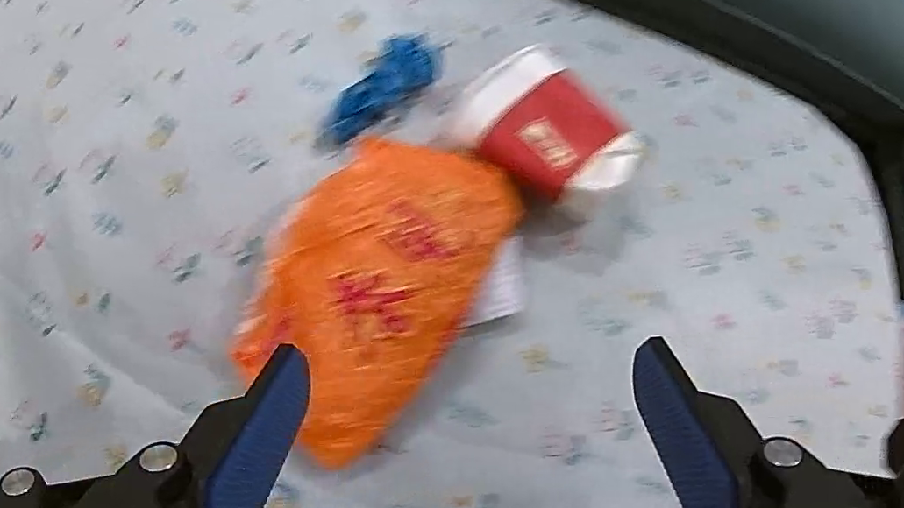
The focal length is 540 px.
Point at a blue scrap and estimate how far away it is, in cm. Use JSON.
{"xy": [404, 69], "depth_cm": 29.2}
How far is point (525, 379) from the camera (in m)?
0.238
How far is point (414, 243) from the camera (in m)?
0.217
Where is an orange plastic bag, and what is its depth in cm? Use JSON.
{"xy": [375, 271], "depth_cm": 20.8}
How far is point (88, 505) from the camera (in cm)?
6.1
